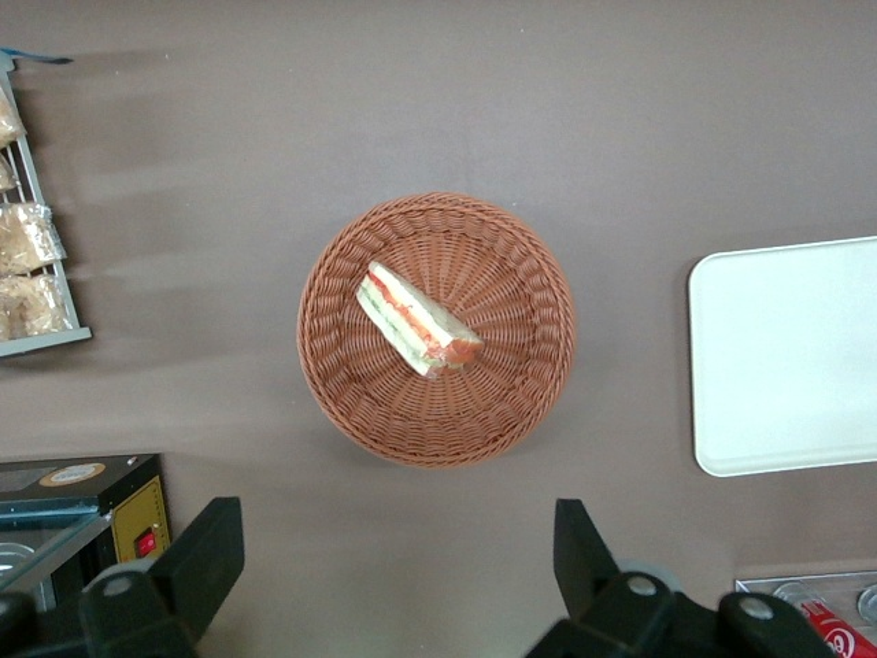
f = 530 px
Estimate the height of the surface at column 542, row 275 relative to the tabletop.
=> approximately 4.8 centimetres
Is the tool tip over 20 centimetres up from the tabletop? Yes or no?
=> yes
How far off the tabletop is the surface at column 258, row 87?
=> approximately 0.0 centimetres
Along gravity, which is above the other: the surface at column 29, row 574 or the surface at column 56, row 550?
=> the surface at column 29, row 574
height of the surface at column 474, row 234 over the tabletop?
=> approximately 2.0 centimetres
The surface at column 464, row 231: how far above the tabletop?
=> approximately 2.1 centimetres
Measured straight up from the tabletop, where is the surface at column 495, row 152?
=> approximately 0.0 centimetres
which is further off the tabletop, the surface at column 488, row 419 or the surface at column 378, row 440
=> the surface at column 378, row 440
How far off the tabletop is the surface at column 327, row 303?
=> approximately 3.7 centimetres
